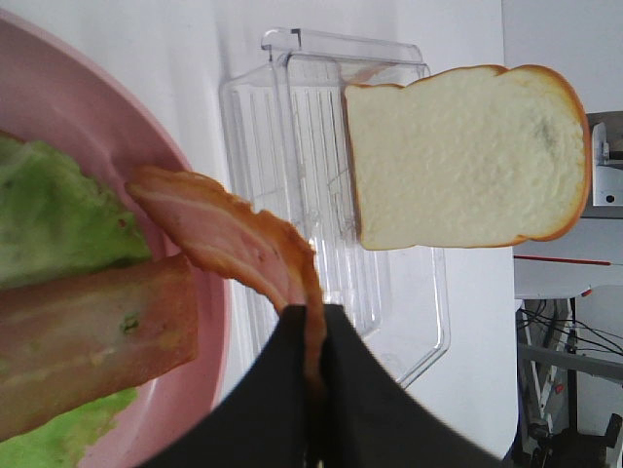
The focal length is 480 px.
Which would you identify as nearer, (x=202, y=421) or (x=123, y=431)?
(x=202, y=421)

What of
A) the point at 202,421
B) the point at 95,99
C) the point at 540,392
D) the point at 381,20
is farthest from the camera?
the point at 540,392

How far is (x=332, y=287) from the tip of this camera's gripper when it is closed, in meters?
0.185

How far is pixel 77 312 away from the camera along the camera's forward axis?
0.157 meters

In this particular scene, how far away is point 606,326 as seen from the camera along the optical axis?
93.62 inches

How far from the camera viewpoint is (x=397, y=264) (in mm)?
363

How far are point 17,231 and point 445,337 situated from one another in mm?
265

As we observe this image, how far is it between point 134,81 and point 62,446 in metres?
0.139

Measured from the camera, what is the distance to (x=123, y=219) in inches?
6.71

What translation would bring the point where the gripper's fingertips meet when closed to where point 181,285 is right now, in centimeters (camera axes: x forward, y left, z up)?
(6.3, 4.9, 0.4)

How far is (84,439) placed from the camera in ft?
0.546

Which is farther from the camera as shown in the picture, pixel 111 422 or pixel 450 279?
pixel 450 279

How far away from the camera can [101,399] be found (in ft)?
0.556

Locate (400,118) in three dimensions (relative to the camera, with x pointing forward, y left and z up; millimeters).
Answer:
(286, -54, 56)

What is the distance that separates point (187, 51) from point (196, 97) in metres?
0.021

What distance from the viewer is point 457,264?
0.448 m

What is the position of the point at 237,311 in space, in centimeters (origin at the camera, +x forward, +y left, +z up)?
(24.8, 3.7, -5.1)

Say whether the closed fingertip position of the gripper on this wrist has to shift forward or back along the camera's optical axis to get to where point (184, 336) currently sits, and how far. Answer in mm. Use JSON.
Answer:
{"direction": "forward", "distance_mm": 63}

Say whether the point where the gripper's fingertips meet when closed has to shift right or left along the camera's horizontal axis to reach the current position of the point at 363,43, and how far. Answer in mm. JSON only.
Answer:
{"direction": "right", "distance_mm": 28}

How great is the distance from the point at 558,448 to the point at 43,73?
294.5 centimetres

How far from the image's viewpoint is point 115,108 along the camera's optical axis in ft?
0.558

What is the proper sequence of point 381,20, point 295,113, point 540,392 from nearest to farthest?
1. point 295,113
2. point 381,20
3. point 540,392

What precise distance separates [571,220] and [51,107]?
24.2 centimetres

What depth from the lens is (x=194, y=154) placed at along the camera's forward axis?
0.225 m

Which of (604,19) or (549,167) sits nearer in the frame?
(549,167)

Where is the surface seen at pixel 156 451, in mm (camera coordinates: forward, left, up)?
(197, 62, -97)

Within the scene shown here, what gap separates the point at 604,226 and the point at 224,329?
4.203 ft
